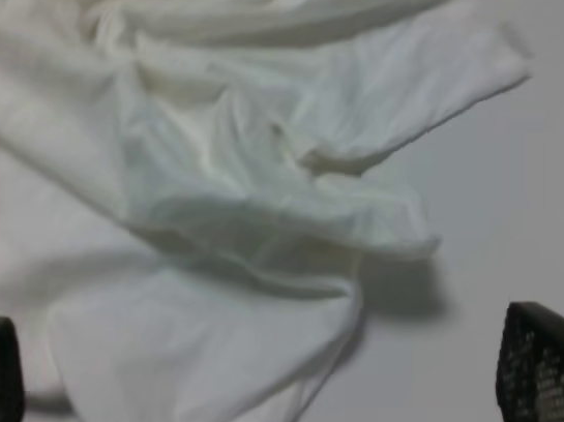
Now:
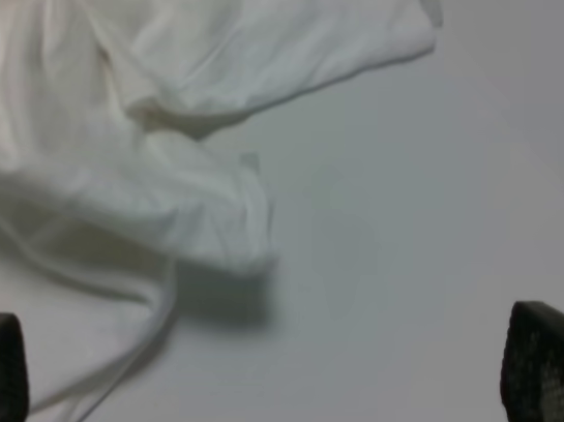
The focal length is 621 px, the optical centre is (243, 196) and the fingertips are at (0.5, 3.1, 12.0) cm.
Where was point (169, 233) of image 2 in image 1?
[353, 230]
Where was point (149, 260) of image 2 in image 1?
[340, 262]
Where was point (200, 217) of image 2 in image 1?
[372, 217]
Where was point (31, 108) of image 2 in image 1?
[242, 164]
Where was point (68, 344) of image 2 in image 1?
[290, 337]
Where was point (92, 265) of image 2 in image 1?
[299, 271]
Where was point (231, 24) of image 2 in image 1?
[360, 92]
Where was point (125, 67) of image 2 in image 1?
[292, 133]
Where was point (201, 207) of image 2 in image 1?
[371, 210]
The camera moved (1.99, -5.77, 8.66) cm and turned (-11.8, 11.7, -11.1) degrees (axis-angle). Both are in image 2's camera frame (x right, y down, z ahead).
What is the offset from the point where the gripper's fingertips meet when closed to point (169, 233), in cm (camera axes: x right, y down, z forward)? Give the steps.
Match in image 1: (353, 230)
Lens distortion: small
Corrected for the turn = (353, 230) rotated by (11.8, -11.7, 11.1) degrees = (230, 110)
Disparity in y = 110 - 233 = -123 px
Pixels from centre = 110 - 196 = -86 px
Depth = (focal length × move down - pixels from centre × move ahead) / disparity = (621 × (-5.77) - (-86) × 8.66) / (-123) = (-3583.17 - (-744.76)) / (-123) = -2838.41 / (-123) = 23.1 cm
Right of the camera = (x - centre x) × depth / focal length = (169 - 243) × 23.1 / 621 = -2.8 cm
Down from the camera = (y - centre y) × depth / focal length = (233 - 196) × 23.1 / 621 = 1.4 cm
Offset = (right, down, depth) - fingertips = (-2.8, 1.4, 23.1) - (0.5, 3.1, 12.0) = (-3.3, -1.7, 11.1) cm
Between the fingers? no
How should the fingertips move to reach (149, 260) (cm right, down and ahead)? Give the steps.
Match in image 1: (340, 262)
Lens distortion: small
Corrected for the turn = (340, 262) rotated by (11.8, -11.7, 11.1) degrees = (211, 139)
Disparity in y = 139 - 260 = -121 px
Pixels from centre = 139 - 196 = -57 px
Depth = (focal length × move down - pixels from centre × move ahead) / disparity = (621 × (-5.77) - (-57) × 8.66) / (-121) = (-3583.17 - (-493.62)) / (-121) = -3089.55 / (-121) = 25.5 cm
Right of the camera = (x - centre x) × depth / focal length = (149 - 243) × 25.5 / 621 = -3.9 cm
Down from the camera = (y - centre y) × depth / focal length = (260 - 196) × 25.5 / 621 = 2.6 cm
Offset = (right, down, depth) - fingertips = (-3.9, 2.6, 25.5) - (0.5, 3.1, 12.0) = (-4.4, -0.5, 13.5) cm
Between the fingers? no
